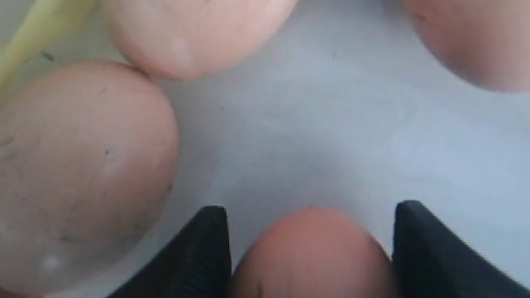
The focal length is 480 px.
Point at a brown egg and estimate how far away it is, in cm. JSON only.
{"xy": [315, 294], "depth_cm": 8.9}
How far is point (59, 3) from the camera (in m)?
0.119
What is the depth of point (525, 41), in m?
0.091
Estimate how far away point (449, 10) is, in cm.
9.5
